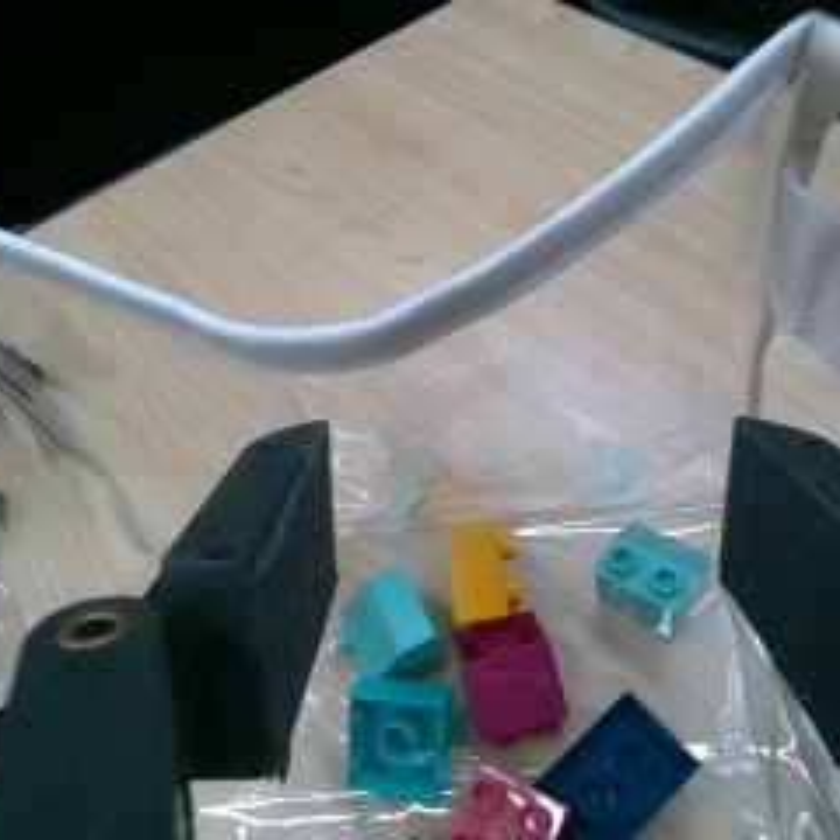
Which one is less deep in the scene, the teal block at (390, 638) or the bag at (75, 435)? the teal block
How far does the camera sit from the teal square hollow-bottomed plastic brick at (652, 568), in millimetres? No need to be exact. Write numbers in words. two hundred sixty-six millimetres
More than 50 millimetres wide: is that true of the magenta brick at (509, 666)? Answer yes or no. no
The magenta brick at (509, 666) is how far from the camera, in millimetres? No need to be exact. Write numbers in words. two hundred fifty-three millimetres
